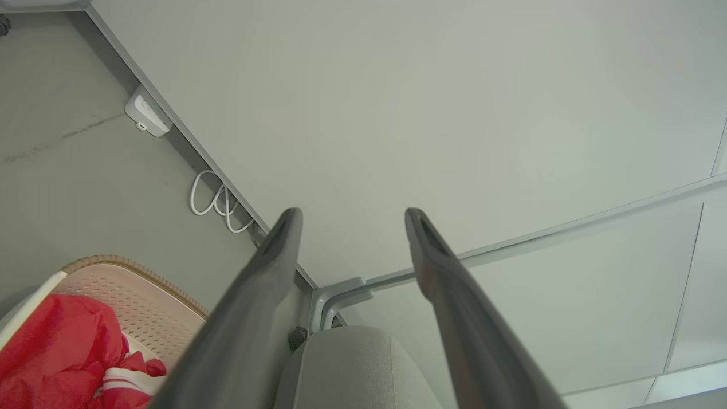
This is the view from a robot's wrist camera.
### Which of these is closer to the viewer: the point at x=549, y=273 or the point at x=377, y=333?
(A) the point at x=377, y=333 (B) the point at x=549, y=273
(A)

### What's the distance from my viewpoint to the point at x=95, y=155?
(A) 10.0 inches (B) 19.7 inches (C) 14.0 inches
(B)

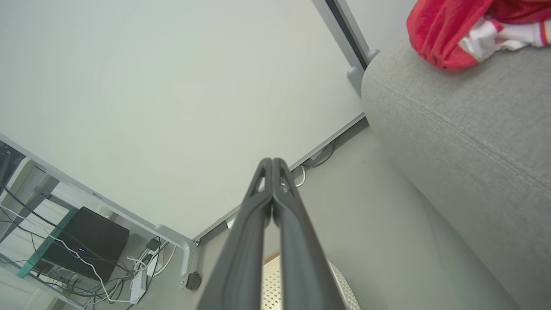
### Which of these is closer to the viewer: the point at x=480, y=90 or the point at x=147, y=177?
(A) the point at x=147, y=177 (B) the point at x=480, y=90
(B)

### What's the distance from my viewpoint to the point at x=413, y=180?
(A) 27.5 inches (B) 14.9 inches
(B)

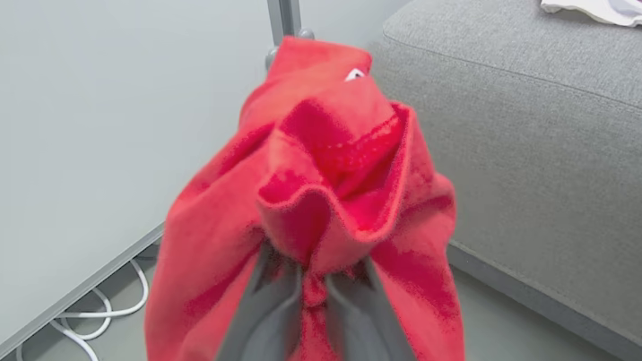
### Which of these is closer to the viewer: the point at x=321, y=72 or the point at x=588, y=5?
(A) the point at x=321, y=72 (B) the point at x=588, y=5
(A)

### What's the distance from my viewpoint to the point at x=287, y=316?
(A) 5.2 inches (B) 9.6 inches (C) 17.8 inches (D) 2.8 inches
(D)

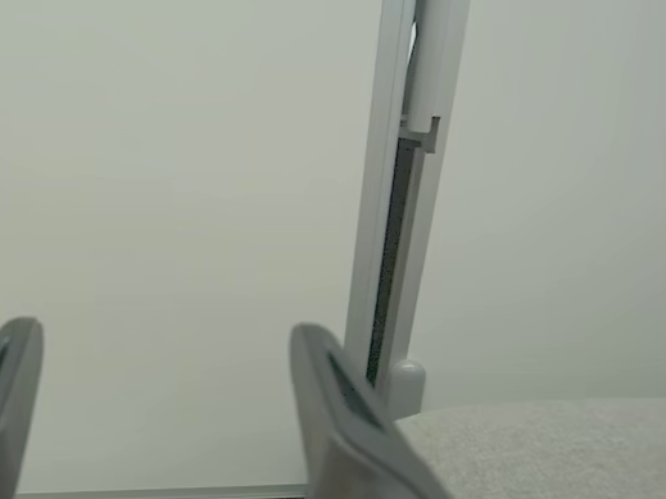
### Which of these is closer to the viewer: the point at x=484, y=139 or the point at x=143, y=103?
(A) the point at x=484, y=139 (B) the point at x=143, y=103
(B)

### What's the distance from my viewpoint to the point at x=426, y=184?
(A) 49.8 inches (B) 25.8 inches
(B)

